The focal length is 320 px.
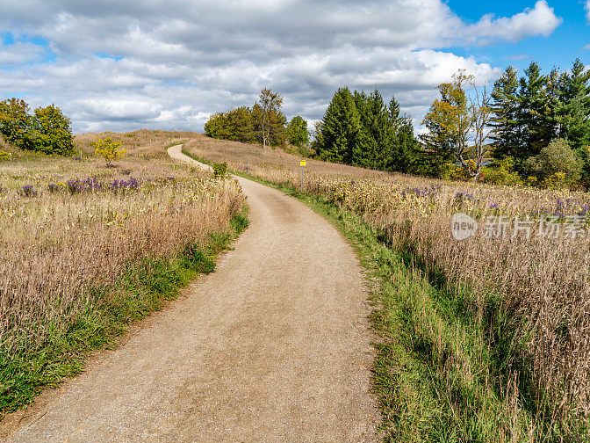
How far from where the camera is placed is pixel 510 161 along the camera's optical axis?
3952cm

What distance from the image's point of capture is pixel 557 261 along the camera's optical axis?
5.22 m

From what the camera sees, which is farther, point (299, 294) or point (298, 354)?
point (299, 294)

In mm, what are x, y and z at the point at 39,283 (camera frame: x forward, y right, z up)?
(4188, -3375, -818)

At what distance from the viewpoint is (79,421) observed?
9.70 feet

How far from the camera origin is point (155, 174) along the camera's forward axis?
19.5m

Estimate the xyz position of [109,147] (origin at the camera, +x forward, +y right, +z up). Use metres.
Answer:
(24.93, -14.49, 5.78)

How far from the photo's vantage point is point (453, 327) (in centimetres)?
449

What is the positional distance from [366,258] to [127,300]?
5420 millimetres

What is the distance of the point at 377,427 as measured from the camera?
2922 millimetres

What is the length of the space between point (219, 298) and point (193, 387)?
8.05 feet

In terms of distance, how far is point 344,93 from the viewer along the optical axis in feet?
167

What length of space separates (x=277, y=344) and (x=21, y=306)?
10.5 feet

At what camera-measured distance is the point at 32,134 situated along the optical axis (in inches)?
1241

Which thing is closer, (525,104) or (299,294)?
(299,294)

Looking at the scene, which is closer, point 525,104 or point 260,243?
point 260,243

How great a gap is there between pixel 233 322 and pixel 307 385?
1.85m

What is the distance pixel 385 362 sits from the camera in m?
3.86

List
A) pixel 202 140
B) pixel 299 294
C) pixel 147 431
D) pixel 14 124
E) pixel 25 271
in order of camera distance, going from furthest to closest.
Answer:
pixel 202 140 > pixel 14 124 > pixel 299 294 > pixel 25 271 > pixel 147 431

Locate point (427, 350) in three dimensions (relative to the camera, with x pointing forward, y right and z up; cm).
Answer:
(411, 172, -167)

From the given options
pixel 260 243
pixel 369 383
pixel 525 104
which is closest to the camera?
pixel 369 383

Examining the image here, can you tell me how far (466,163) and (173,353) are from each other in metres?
41.2

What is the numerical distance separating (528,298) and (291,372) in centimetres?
340
